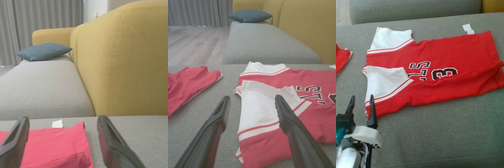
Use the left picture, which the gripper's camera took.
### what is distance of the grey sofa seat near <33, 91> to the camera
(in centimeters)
72.0 cm

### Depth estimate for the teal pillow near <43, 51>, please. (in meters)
1.720 m

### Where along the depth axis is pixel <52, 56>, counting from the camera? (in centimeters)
176.3 cm

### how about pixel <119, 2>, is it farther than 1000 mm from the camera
Yes

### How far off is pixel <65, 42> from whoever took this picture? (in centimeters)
283.4 cm

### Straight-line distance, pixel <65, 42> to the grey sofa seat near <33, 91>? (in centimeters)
222.5 cm

